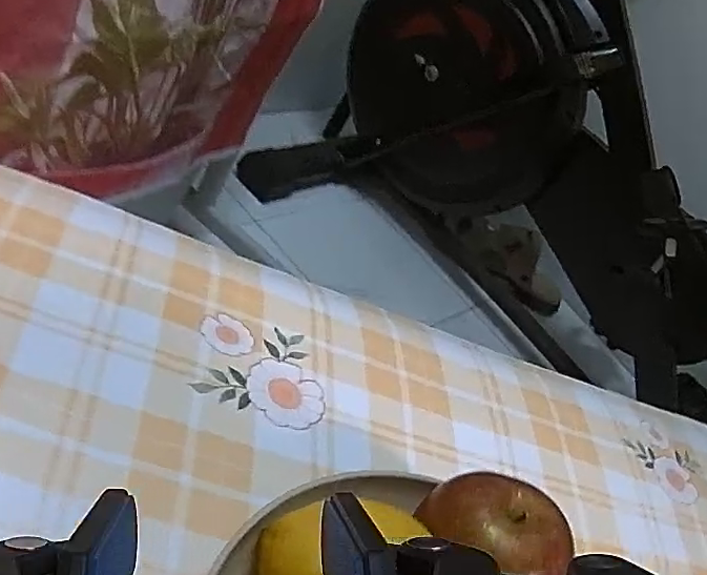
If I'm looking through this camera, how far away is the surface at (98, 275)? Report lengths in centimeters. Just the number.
34.9
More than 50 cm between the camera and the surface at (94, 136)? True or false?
True
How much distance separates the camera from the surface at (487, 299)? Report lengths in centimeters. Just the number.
148.4
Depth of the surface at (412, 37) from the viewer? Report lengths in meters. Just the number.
1.364
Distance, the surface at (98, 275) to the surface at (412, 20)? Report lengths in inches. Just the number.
44.8
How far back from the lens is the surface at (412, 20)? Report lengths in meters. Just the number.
1.359
